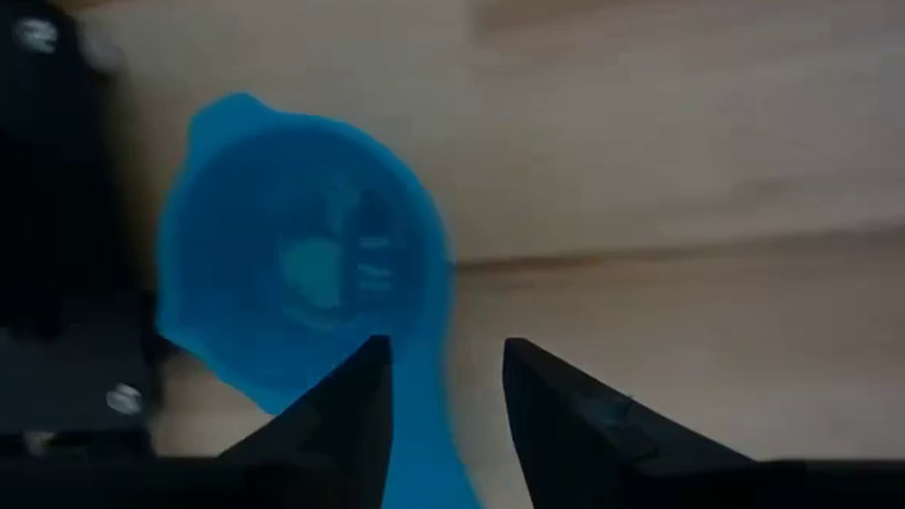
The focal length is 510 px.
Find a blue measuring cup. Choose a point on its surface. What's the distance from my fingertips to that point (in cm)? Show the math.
Where the fingertips would meet: at (456, 364), depth ≈ 11.0 cm
Blue measuring cup: at (304, 268), depth ≈ 15.1 cm
Ahead = object depth - fingertip depth = 15.1 - 11.0 = 4.1 cm
Right of the fingertips ≈ -4.2 cm
Down from the fingertips ≈ -2.1 cm
Total distance = √(ahead² + right² + down²) = √(4.1² + (-4.2)² + (-2.1)²) = 6.2 cm
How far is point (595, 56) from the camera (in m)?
0.14
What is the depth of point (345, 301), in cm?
15.1
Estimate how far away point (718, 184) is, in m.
0.14
